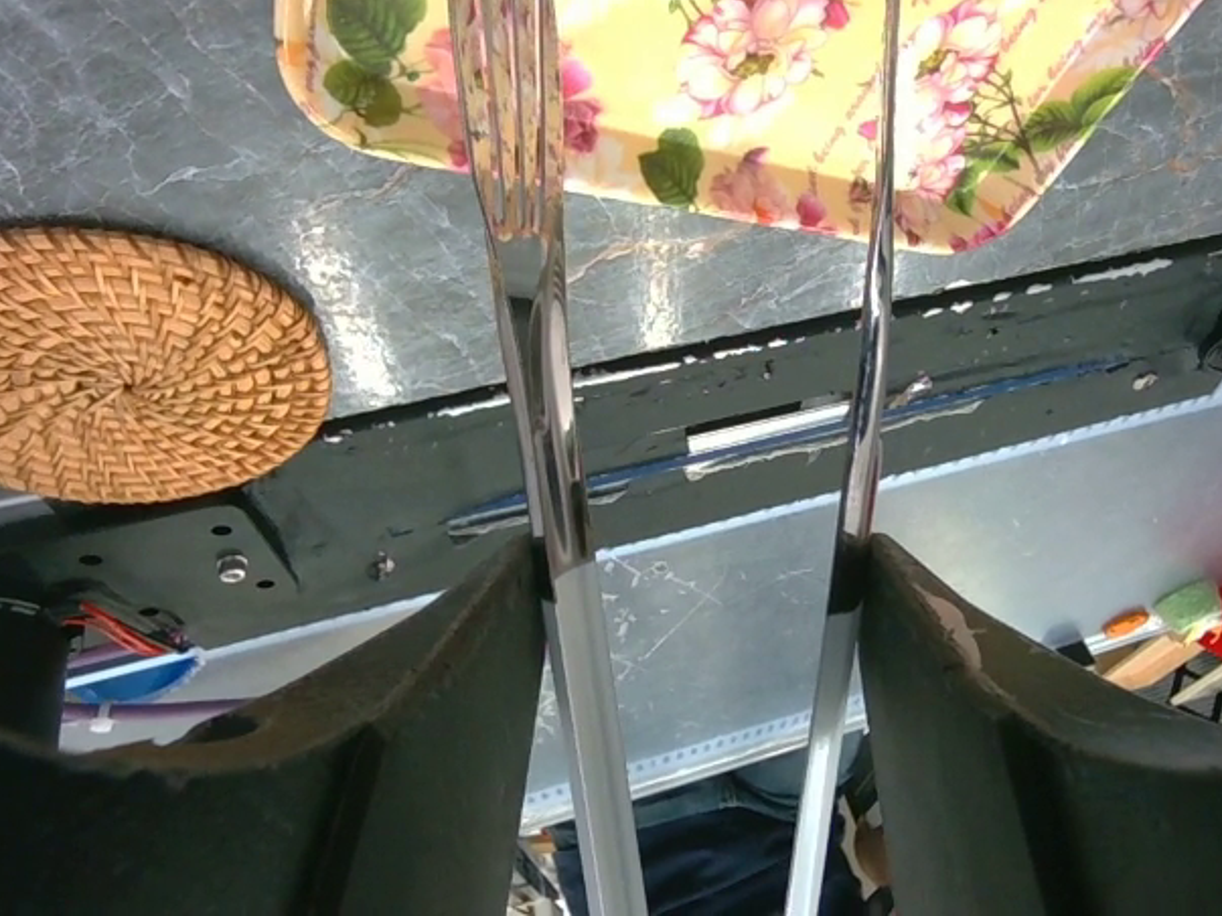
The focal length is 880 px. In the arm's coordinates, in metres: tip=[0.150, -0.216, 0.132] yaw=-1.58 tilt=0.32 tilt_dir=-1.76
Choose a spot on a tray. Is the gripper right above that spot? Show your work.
Tray: pixel (718, 80)
Where the gripper would land: (559, 163)
Gap right in the picture ≈ 0.044 m
Gap up in the picture ≈ 0.006 m
Picture right, in the arm's axes = (cos(yaw), sin(yaw)) = (cos(-1.58), sin(-1.58)) = (-0.009, -1.000)
Picture up, in the arm's axes = (-sin(yaw), cos(yaw)) = (1.000, -0.009)
Move = gap right × picture right + gap up × picture up = 0.044 × (-0.009, -1.000) + 0.006 × (1.000, -0.009) = (0.006, -0.044) m
Target = tip + move = (0.150, -0.216) + (0.006, -0.044) = (0.156, -0.260) m
Length of the move = √(0.006² + (-0.044)²) = 0.044 m
Lined up (within 0.02 m)? 0.044 ≥ 0.02, so no
